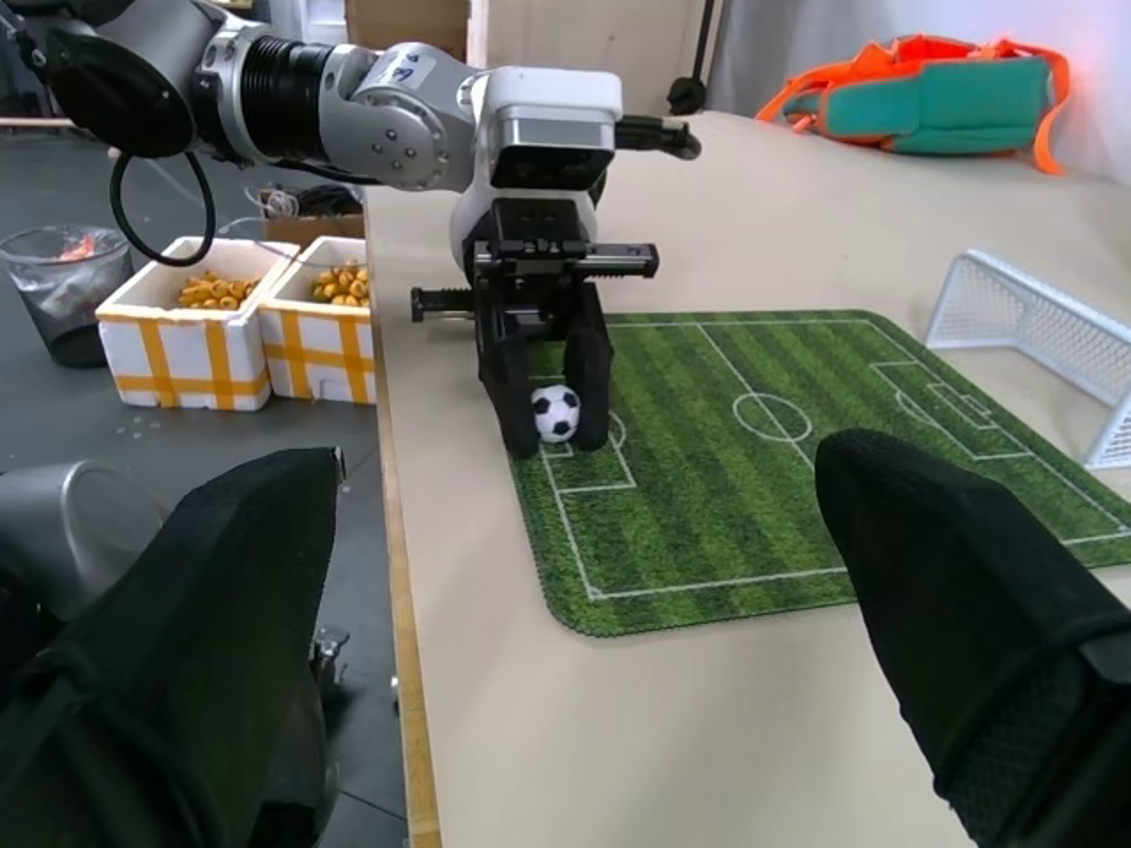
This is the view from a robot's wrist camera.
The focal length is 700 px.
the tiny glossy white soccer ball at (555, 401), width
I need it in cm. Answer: 1.6 cm
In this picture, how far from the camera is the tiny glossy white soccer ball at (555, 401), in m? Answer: 0.260 m
